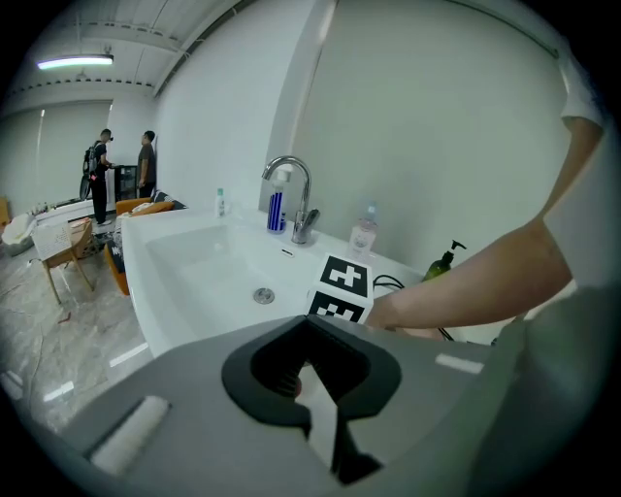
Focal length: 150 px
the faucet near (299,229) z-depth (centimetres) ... 46
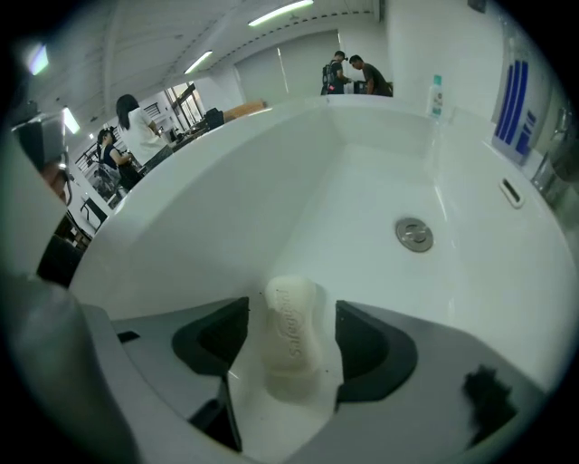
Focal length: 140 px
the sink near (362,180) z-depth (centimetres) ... 25
